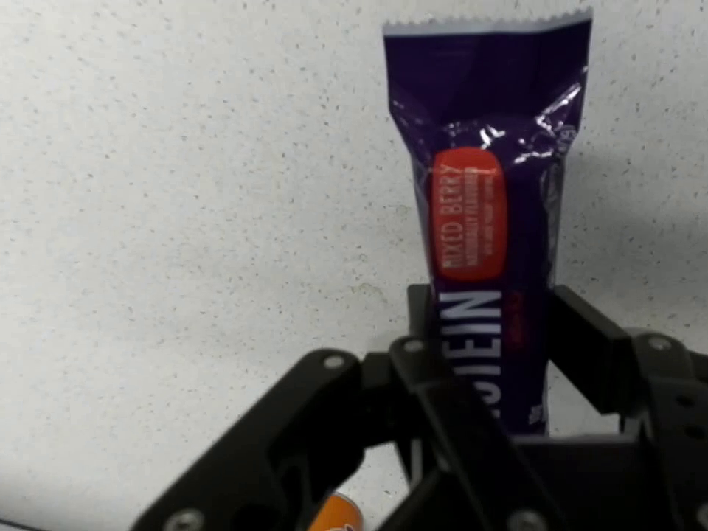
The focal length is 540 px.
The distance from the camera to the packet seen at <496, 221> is 0.140 metres.
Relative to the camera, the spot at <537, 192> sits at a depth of 0.136 metres.
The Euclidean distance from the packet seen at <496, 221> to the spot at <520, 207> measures 0.007 metres.
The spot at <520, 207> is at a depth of 0.138 metres.
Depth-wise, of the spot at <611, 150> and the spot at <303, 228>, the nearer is the spot at <611, 150>.
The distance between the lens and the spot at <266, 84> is 0.312 metres.
